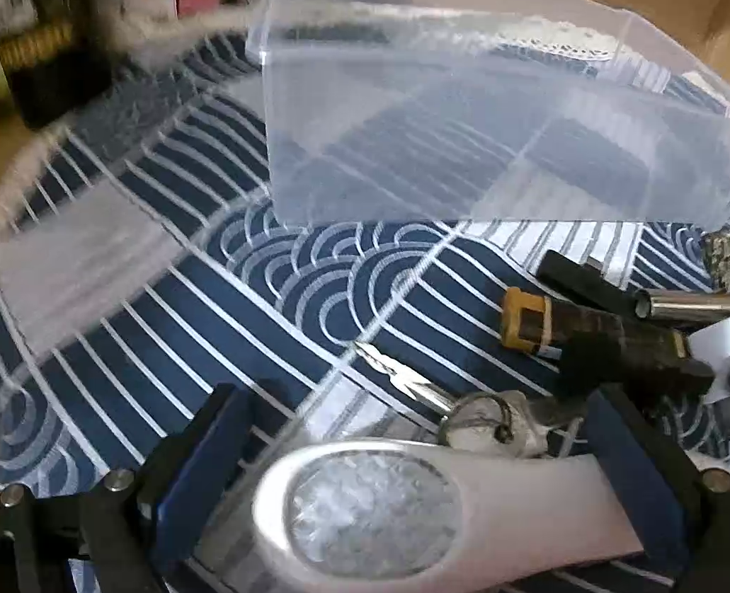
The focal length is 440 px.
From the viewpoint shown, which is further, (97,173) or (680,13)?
(680,13)

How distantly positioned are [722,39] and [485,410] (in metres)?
0.521

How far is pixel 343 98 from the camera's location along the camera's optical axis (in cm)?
11.8

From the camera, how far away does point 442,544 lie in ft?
0.243

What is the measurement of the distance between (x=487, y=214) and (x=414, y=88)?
6.9cm

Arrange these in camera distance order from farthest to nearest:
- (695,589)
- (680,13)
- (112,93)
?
1. (680,13)
2. (112,93)
3. (695,589)

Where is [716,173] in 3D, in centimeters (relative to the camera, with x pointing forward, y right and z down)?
(15.7, 17.2, -6.0)

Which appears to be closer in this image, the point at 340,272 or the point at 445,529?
the point at 445,529

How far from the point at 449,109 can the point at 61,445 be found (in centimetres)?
15.8

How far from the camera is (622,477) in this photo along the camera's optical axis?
0.079 meters

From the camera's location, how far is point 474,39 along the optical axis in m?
0.266

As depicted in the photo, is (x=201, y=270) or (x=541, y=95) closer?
(x=541, y=95)

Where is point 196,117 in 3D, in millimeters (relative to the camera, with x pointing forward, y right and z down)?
(192, -86, -87)

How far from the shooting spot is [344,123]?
0.413ft

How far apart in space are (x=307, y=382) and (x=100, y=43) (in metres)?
0.259

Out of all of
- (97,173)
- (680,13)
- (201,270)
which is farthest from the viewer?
(680,13)

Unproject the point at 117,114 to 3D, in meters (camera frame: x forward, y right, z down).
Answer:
(0.196, -0.139, -0.096)

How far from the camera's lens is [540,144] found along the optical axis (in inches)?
5.51

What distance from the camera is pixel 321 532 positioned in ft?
0.251

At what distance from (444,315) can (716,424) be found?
11.8cm

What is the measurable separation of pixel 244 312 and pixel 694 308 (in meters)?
0.174

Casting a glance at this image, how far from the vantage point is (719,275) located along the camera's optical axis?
16.3 cm

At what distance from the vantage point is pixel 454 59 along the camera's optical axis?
0.362 ft
